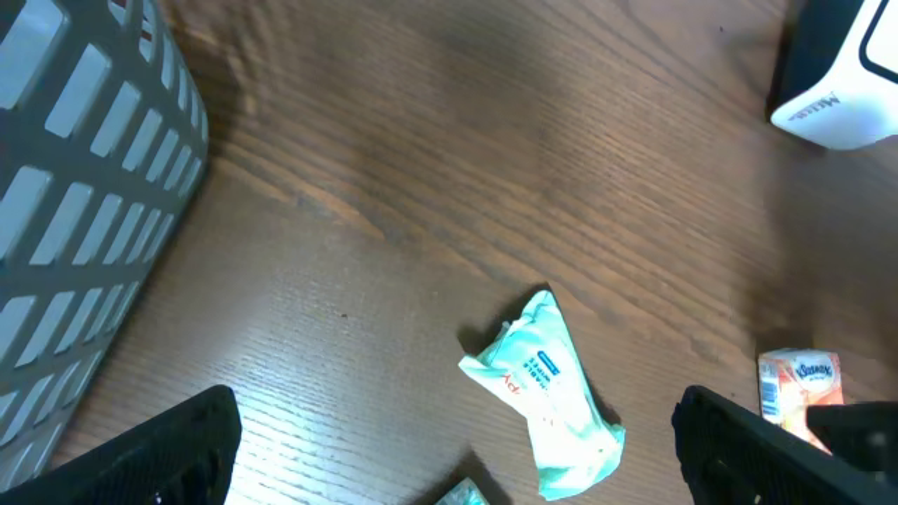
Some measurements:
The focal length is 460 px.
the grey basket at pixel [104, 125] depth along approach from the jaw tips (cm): 6.6
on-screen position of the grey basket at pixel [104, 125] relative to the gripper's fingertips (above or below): above
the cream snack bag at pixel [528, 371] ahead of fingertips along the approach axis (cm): 14.5
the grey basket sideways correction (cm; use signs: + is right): -10.3
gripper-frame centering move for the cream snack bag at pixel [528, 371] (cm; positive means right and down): [4.6, 11.3]
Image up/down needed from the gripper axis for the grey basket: up
